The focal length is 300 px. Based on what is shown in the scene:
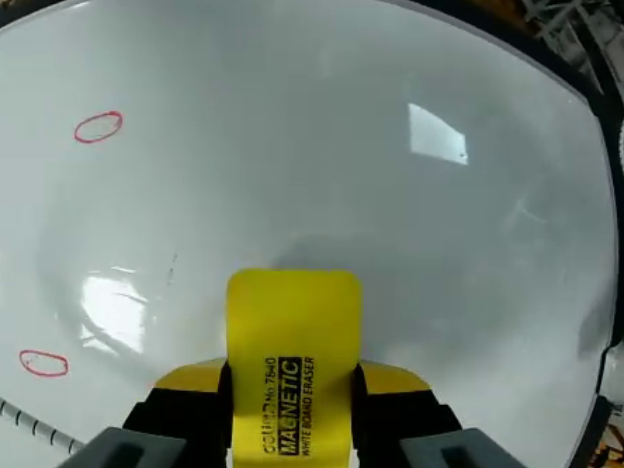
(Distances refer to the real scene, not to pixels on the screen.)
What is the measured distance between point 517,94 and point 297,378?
0.27m

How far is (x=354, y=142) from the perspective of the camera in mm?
163

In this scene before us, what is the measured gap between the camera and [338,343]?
9.3 centimetres

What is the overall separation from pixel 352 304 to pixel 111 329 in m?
0.13

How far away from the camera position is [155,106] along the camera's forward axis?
148 mm

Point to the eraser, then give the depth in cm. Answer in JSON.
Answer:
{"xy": [293, 377], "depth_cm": 8.9}

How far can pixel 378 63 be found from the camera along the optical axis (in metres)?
0.17

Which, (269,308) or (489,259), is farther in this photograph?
(489,259)

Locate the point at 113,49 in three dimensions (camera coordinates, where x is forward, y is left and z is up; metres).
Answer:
(0.147, 0.141, 0.135)

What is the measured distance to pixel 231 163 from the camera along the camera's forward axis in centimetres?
15.1

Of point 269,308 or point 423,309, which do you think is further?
point 423,309

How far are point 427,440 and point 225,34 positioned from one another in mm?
227

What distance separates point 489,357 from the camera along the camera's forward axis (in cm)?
16.2

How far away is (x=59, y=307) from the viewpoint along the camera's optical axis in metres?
0.13

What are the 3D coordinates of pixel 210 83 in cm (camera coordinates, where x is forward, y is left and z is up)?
(15.4, 6.0, 9.1)

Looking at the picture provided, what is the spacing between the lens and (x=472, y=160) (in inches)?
6.87

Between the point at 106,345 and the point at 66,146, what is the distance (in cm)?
12.8

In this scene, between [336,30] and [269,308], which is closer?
[269,308]
